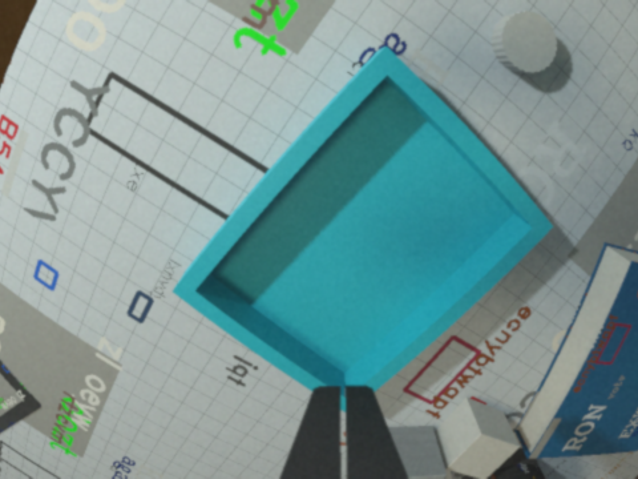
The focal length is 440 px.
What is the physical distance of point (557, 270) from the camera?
19.7 centimetres

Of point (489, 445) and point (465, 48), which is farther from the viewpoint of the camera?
point (489, 445)

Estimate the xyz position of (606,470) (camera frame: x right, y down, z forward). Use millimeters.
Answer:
(227, 185, 260)

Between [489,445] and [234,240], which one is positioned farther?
[489,445]

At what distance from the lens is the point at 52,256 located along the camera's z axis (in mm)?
196

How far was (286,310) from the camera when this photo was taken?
7.91 inches

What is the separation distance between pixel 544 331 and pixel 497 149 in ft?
0.34

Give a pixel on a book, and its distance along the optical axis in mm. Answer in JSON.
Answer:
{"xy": [636, 354], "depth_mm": 187}

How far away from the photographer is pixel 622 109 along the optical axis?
0.548ft

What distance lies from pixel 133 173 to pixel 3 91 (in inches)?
3.34

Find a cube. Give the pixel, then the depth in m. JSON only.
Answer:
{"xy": [475, 439], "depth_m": 0.198}

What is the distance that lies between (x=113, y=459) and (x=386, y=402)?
7.42 inches

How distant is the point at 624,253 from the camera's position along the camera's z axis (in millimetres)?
185

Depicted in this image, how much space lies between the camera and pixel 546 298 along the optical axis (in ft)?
0.66

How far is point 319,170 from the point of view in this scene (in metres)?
0.18

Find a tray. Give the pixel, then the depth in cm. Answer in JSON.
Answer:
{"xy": [364, 236], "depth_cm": 18.8}

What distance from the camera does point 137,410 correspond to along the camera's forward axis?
0.23 meters

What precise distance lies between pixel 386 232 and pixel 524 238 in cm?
5.9

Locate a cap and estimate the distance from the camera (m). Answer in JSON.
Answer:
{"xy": [524, 41], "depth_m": 0.149}

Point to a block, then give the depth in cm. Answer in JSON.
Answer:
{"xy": [419, 451], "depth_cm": 21.2}

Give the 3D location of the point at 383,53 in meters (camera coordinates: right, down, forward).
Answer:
(0.022, -0.065, 0.142)
